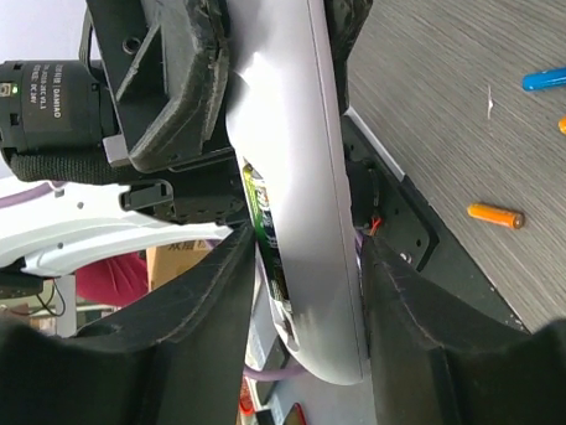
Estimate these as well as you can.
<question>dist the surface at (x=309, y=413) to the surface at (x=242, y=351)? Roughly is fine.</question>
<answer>55 cm.</answer>
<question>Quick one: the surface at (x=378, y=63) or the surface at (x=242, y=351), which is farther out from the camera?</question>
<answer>The surface at (x=378, y=63).</answer>
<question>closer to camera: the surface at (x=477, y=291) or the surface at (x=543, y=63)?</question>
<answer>The surface at (x=543, y=63).</answer>
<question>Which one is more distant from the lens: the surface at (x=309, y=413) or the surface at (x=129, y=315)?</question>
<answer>The surface at (x=309, y=413).</answer>
